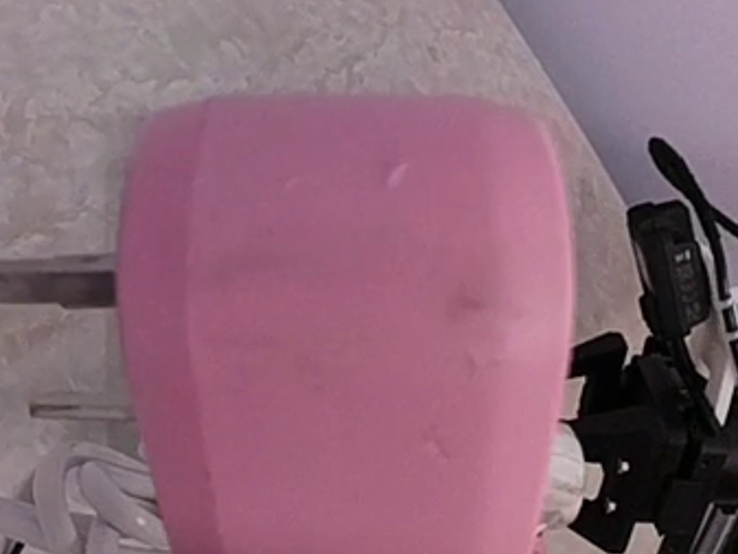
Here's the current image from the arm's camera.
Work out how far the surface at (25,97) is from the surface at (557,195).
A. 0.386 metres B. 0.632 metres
A. 0.386 metres
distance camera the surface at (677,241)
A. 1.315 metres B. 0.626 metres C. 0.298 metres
C. 0.298 metres
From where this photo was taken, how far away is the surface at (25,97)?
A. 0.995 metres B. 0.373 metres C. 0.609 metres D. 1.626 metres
B. 0.373 metres
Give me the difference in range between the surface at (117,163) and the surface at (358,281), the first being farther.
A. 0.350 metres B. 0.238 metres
A. 0.350 metres
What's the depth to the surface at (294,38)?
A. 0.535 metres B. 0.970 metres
A. 0.535 metres
